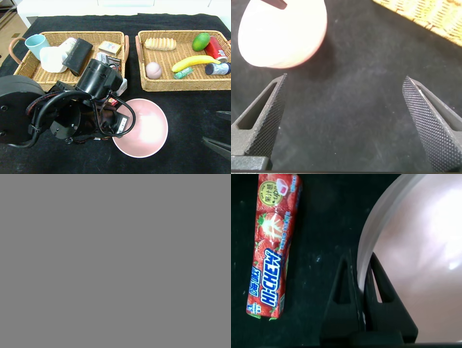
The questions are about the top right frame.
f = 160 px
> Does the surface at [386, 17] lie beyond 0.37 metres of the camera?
no
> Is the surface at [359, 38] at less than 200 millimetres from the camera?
no
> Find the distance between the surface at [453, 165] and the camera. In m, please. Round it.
0.07 metres
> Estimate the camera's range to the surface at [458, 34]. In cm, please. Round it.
23 centimetres
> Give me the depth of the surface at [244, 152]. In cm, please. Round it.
6 centimetres
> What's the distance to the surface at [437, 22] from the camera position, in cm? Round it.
24 centimetres
